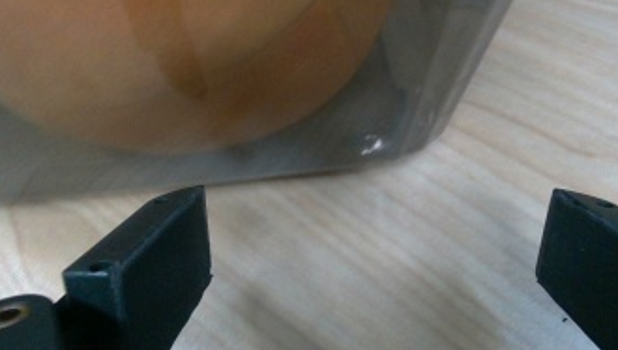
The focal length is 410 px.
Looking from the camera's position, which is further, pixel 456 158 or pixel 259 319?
pixel 456 158

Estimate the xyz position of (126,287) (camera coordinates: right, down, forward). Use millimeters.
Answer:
(-27, 17, 62)

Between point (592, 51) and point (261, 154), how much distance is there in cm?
13.9

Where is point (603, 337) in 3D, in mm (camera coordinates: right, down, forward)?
(50, 28, 65)

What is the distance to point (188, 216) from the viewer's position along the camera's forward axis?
82mm

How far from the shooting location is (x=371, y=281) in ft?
0.381

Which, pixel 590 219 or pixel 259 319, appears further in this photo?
pixel 259 319

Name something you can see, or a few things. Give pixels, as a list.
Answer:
- box (405, 107)

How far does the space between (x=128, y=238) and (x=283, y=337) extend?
57mm

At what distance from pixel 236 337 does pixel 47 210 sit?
77 mm

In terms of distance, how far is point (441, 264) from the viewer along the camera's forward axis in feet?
0.384

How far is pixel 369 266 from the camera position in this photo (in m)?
0.118

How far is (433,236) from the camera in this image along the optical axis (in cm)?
12.2

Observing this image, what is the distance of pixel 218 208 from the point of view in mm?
132

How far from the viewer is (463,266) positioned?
11.6 centimetres

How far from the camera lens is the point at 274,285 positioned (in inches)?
4.64

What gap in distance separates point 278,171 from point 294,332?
5.1 cm

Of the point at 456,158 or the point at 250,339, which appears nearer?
the point at 250,339
